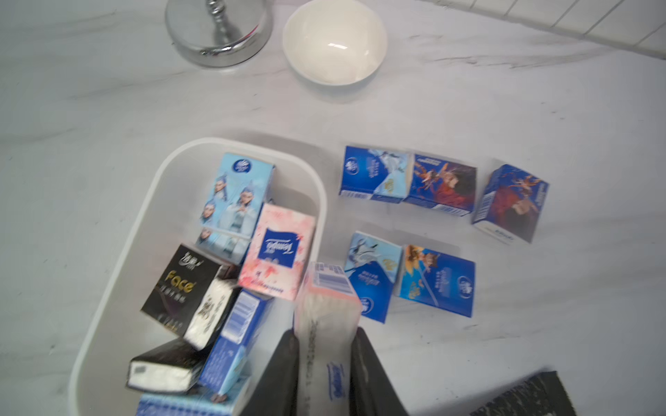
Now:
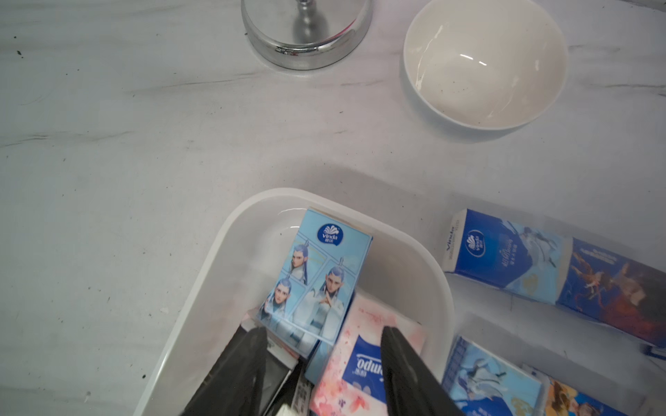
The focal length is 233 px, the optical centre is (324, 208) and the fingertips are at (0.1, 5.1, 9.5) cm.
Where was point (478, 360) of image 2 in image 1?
[360, 240]
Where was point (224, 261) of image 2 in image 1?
[163, 199]
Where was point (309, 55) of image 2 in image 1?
[226, 54]
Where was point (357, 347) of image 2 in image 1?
[266, 235]
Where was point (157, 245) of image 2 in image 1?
[108, 216]
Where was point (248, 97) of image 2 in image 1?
[179, 91]
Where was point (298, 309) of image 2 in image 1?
[221, 218]
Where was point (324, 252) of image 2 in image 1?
[238, 178]
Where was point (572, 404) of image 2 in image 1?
[420, 255]
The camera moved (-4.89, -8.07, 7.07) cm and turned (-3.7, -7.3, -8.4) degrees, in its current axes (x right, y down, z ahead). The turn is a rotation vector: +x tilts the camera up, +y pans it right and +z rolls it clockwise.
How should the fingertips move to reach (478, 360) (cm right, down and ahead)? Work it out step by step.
Match in image 1: (360, 240)
Lens distortion: small
Without the rotation = (360, 240) rotated by (3.7, 7.3, 8.4) degrees = (387, 233)
Parallax in y = 233 - 360 = -127 px
Pixels from centre = 233 - 208 = 25 px
Depth = (focal length * move down - pixels from centre * move ahead) / parallax = (233 * (-8.07) - 25 * 7.07) / (-127) = (-1880.31 - 176.75) / (-127) = -2057.06 / (-127) = 16.2 cm
Right of the camera: about 10.8 cm
Down from the camera: about 9.9 cm
Offset = (right, down, depth) - fingertips = (10.8, 9.9, 16.2) - (0.1, 5.1, 9.5) = (10.7, 4.8, 6.7) cm
Is that point where the fingertips would close? no
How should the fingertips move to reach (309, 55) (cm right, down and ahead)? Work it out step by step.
Match in image 1: (226, 54)
Lens distortion: small, but non-square pixels can throw off triangulation
Depth: about 25.4 cm
Right of the camera: about -1.6 cm
Down from the camera: about -15.6 cm
Offset = (right, down, depth) - fingertips = (-1.6, -15.6, 25.4) - (0.1, 5.1, 9.5) = (-1.7, -20.7, 15.9) cm
Is that point where the fingertips would close? no
